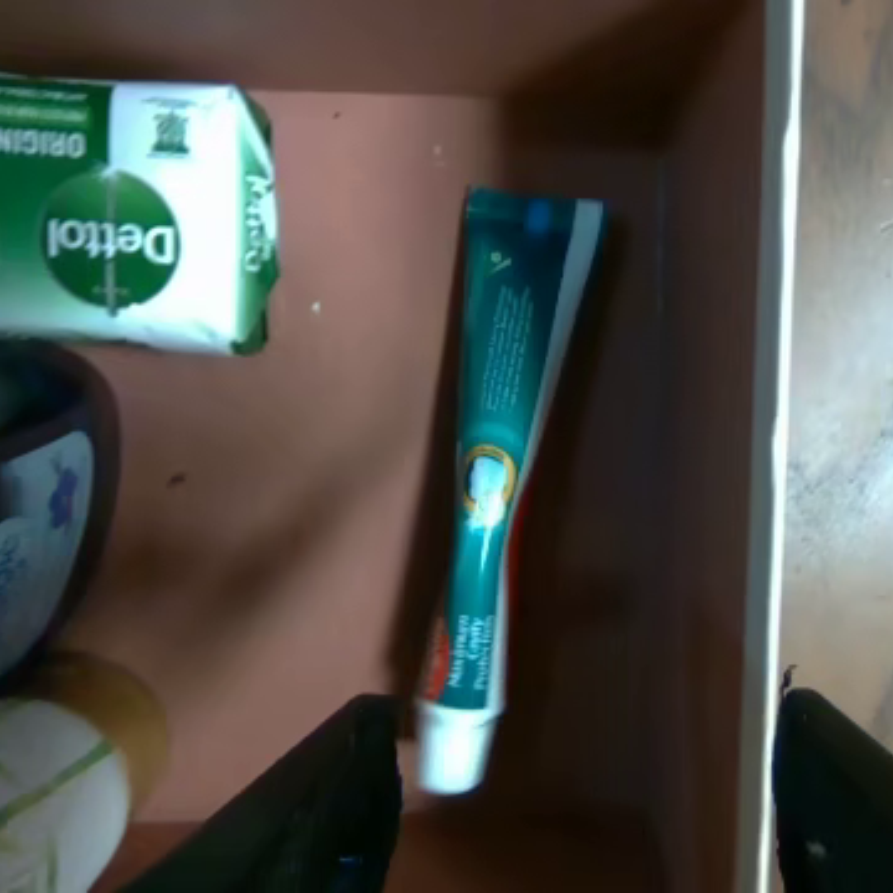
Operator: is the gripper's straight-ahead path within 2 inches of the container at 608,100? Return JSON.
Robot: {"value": false}
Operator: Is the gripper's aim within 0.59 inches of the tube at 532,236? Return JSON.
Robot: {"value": false}
